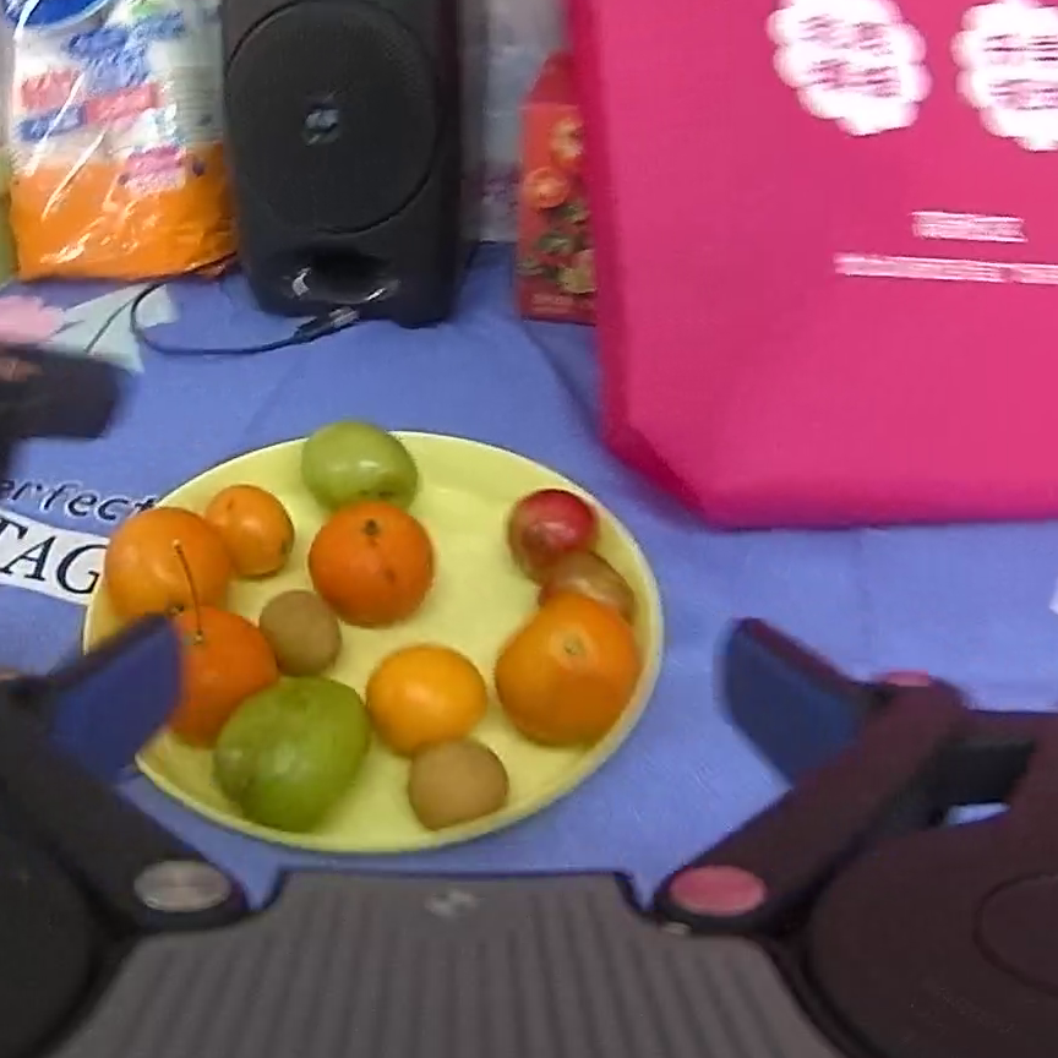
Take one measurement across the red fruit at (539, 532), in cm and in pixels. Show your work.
Physical size ≈ 3.3 cm
Edge pixels: (511, 552), (587, 502)
Size in pixels = √((587 - 511)² + (552 - 502)²) = 91 px
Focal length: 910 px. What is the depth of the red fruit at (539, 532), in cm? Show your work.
Distance = focal length · physical size / size in pixels = 910 · 3.3 / 91 = 33.0 cm
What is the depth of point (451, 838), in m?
0.220
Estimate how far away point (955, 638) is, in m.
0.285
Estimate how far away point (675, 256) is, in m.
0.333
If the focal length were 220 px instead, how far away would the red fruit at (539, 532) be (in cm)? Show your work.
Distance = focal length · physical size / size in pixels = 220 · 3.3 / 91 = 8.0 cm
